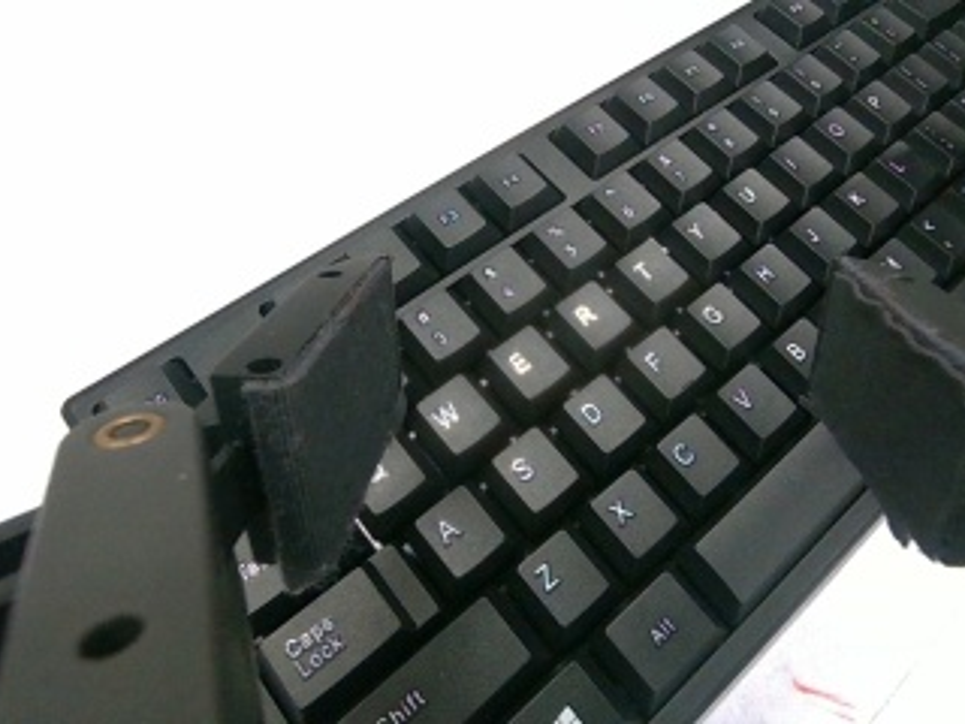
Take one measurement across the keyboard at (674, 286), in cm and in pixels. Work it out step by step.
Physical span ≈ 13.1 cm
Opposite edges: (568, 107), (838, 565)
Apparent span = √((838 - 568)² + (565 - 107)²) = 532 px
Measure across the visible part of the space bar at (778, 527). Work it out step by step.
Physical span ≈ 1.5 cm
Opposite edges: (747, 496), (803, 551)
Apparent span = √((803 - 747)² + (551 - 496)²) = 78 px
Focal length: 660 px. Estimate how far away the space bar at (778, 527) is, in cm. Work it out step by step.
Distance from the camera = focal length × physical span / apparent span = 660 × 1.5 / 78 = 12.7 cm
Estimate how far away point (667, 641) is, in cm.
12.1
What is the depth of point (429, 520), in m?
0.125
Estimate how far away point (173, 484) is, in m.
0.065
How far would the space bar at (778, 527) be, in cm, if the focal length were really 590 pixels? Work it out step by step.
Distance from the camera = focal length × physical span / apparent span = 590 × 1.5 / 78 = 11.3 cm
